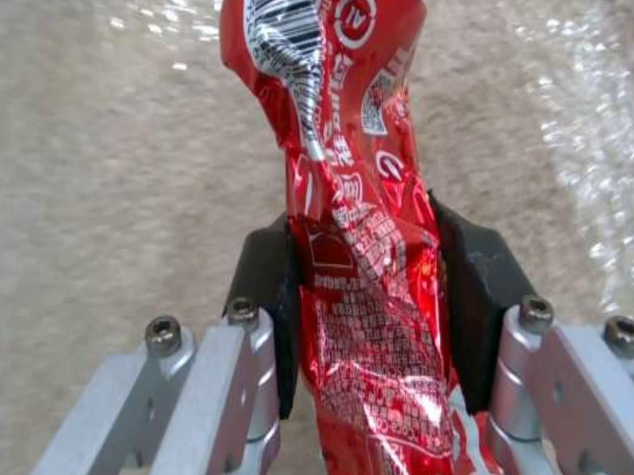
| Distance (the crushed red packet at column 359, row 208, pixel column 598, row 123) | 13.1 cm |
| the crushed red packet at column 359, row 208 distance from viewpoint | 9.8 cm |
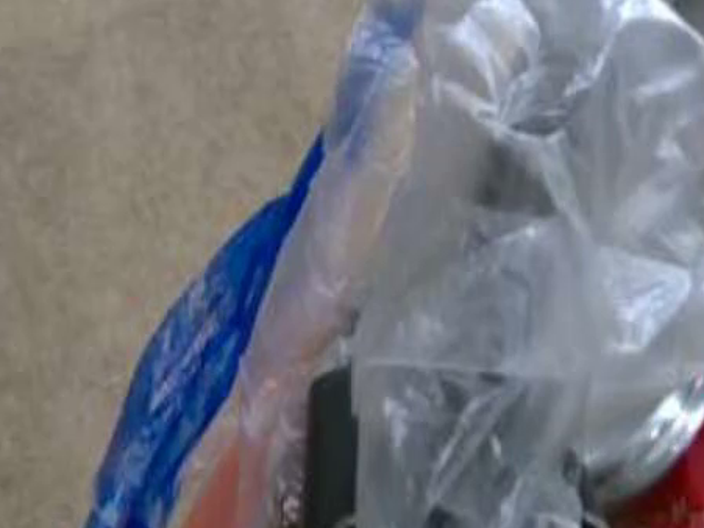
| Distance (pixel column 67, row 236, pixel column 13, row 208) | 3.4 cm |
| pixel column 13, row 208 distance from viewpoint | 46.4 cm |
